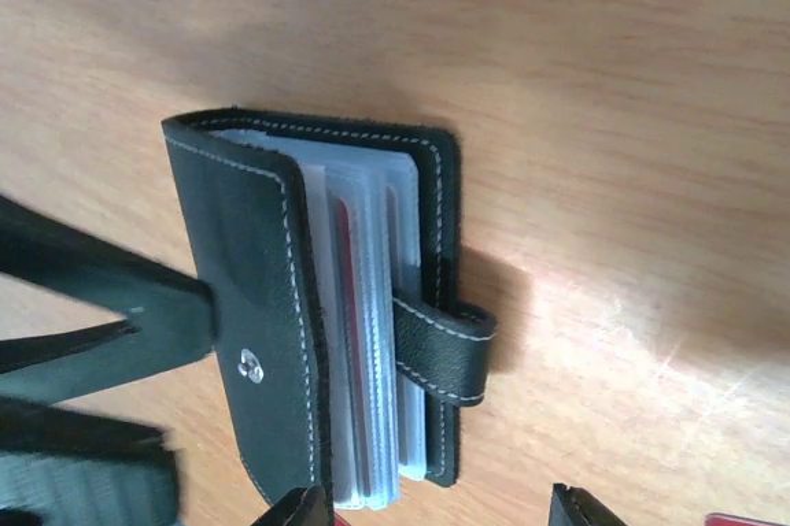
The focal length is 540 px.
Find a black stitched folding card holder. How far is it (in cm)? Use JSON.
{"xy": [324, 219], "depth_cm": 10.7}
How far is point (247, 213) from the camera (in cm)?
10.7
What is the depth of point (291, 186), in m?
0.094
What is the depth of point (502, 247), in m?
0.119
